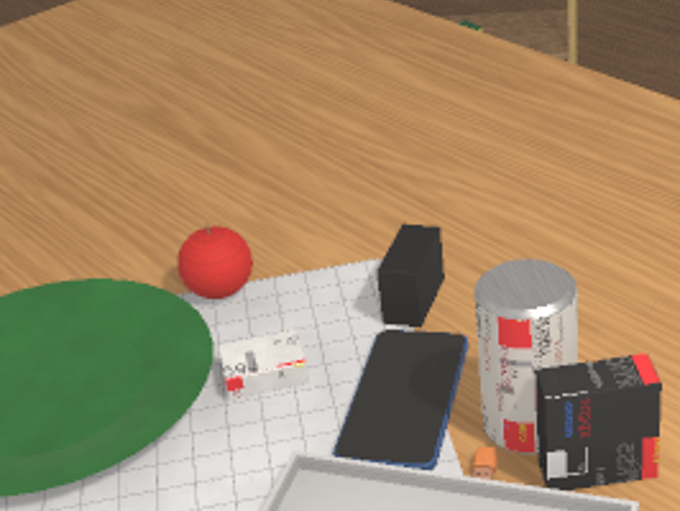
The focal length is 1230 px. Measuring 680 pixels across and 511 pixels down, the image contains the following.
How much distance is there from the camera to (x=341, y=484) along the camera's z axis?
826 mm

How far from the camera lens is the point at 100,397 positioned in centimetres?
93.6

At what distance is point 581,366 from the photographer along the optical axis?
2.554 ft

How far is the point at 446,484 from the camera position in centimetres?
80.4

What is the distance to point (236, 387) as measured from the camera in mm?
915

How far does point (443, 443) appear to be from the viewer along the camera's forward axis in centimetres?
85.2
